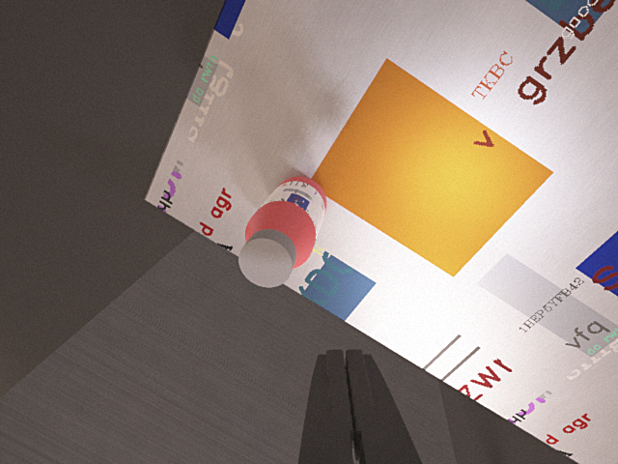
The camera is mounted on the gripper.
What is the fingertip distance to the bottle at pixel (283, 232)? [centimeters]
9.7 cm
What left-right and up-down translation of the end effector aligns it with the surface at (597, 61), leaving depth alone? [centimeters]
right by 16.7 cm and up by 10.4 cm
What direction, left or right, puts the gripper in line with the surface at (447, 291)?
right
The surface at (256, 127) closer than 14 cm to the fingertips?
no
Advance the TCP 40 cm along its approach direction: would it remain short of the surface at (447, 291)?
no
